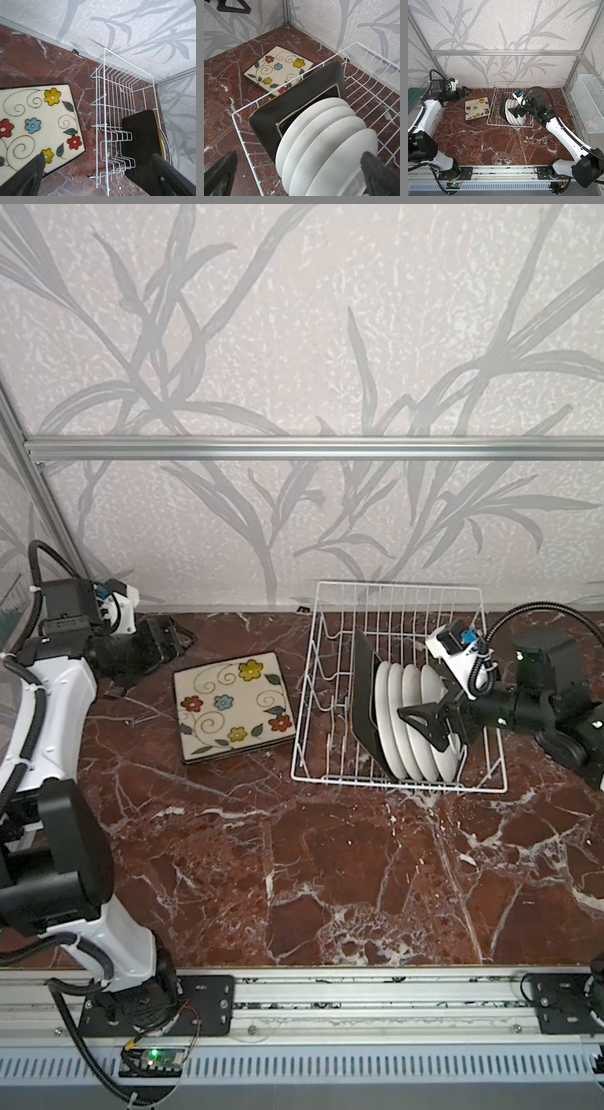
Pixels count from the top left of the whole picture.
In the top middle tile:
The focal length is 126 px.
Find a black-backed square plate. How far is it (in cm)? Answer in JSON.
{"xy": [297, 104], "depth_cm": 21.4}
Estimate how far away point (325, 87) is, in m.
0.23
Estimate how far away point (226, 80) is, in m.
0.51
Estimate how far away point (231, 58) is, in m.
0.59
